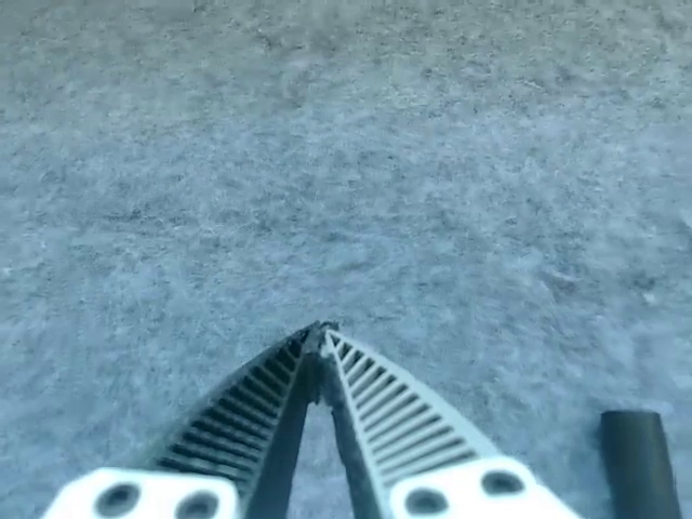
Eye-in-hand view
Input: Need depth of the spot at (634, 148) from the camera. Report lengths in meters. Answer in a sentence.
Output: From where the picture was taken, the spot at (634, 148) is about 0.210 m away.
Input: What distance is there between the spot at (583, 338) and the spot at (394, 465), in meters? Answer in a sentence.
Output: distance from the spot at (583, 338) to the spot at (394, 465) is roughly 0.126 m
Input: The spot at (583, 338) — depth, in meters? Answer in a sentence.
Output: Judging by eye, the spot at (583, 338) is 0.180 m from the camera.
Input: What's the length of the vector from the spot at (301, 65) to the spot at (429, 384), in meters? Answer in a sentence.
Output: The direct distance between the spot at (301, 65) and the spot at (429, 384) works out to 0.170 m.
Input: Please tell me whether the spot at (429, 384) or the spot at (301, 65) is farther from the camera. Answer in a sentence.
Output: For the spot at (429, 384) versus the spot at (301, 65), the deeper object is the spot at (301, 65).
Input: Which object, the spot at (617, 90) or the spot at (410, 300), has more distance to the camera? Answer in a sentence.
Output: Out of the spot at (617, 90) and the spot at (410, 300), the one further from the camera is the spot at (617, 90).
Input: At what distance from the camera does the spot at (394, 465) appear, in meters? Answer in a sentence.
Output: The depth of the spot at (394, 465) is 0.082 m.
